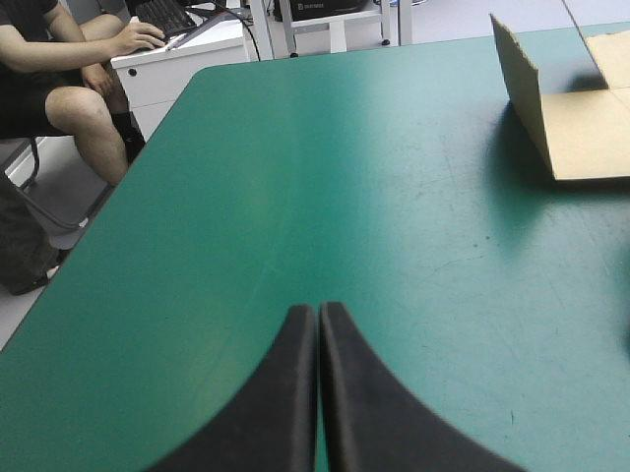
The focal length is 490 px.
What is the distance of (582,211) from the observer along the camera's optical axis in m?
0.388

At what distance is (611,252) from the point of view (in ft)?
1.154

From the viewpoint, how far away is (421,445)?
0.063 metres

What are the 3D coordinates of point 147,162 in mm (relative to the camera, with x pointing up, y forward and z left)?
(56, 549, 184)

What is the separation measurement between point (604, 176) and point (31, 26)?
5.513 ft

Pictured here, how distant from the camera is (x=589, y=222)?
378 millimetres

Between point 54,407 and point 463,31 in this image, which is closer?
point 54,407

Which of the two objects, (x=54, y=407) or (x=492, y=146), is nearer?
(x=54, y=407)

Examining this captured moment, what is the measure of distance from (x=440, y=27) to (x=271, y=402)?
2.768 meters

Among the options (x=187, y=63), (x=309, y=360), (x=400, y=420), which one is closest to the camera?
(x=400, y=420)

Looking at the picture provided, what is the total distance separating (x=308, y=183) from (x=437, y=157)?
0.128m

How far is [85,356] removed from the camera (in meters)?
0.348

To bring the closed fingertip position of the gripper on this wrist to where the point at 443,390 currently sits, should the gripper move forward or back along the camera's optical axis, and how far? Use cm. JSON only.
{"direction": "forward", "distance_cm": 16.8}

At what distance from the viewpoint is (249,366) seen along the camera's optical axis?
12.66 inches

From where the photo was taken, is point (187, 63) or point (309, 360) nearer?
point (309, 360)

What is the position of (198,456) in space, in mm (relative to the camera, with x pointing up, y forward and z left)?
(-31, 62, 14)

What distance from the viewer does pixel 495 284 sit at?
13.53 inches

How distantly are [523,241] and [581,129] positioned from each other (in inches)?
6.97

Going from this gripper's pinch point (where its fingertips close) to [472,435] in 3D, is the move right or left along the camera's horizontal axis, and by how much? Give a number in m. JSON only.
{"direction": "right", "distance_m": 0.086}

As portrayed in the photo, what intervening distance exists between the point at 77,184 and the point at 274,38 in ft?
4.487

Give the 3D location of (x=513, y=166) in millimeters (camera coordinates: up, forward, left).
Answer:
(42, 447, -184)

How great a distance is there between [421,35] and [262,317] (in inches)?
96.66

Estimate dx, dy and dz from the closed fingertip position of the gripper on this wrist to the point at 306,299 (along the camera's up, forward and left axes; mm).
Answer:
(-33, 239, 5)

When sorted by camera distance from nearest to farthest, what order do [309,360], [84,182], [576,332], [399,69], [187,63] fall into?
[309,360] → [576,332] → [399,69] → [187,63] → [84,182]

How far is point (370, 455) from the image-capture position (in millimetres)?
60

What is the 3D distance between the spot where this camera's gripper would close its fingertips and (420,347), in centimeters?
21.2

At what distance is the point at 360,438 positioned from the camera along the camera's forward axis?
6.5 centimetres
